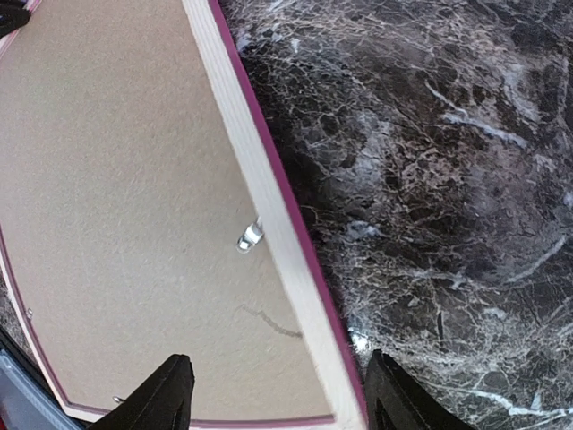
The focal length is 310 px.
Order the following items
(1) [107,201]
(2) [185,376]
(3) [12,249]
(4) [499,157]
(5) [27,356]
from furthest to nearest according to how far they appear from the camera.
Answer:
(5) [27,356], (3) [12,249], (1) [107,201], (4) [499,157], (2) [185,376]

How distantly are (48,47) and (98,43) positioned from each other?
0.274 ft

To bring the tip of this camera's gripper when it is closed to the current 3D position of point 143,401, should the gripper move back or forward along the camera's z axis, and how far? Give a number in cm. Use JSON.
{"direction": "back", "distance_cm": 3.0}

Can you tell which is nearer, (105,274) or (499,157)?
(499,157)

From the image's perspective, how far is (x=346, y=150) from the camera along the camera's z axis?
144 millimetres

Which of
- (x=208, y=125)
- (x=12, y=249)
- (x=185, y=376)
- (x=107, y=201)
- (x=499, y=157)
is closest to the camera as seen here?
(x=185, y=376)

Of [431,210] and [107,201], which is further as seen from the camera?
[107,201]

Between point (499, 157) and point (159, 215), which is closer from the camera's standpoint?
point (499, 157)

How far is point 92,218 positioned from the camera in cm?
19.3

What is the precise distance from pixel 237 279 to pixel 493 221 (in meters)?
0.14

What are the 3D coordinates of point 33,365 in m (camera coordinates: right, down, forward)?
(-0.330, 0.201, 0.288)

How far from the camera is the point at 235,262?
0.532 ft

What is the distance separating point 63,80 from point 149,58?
9.9 centimetres

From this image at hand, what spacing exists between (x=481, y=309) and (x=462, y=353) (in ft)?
0.09

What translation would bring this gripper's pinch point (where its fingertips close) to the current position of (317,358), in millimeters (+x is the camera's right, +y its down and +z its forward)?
(20, 21, 51)

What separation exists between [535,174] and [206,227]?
177 millimetres

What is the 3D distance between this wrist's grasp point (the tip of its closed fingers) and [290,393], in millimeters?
89

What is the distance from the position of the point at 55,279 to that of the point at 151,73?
0.648ft

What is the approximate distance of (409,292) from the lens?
0.14 m

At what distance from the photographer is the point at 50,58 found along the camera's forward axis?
7.67 inches

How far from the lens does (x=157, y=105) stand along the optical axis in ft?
0.54

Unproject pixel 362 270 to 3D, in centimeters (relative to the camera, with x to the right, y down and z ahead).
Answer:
(4.2, 2.8, 14.9)

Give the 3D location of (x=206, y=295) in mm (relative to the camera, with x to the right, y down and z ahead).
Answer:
(-42, 46, 170)

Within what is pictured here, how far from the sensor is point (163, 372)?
79mm

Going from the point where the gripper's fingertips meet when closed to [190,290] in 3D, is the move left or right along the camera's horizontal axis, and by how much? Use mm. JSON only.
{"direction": "left", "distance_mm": 53}

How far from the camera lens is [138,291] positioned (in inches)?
7.37

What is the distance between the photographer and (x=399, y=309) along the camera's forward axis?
0.14 meters
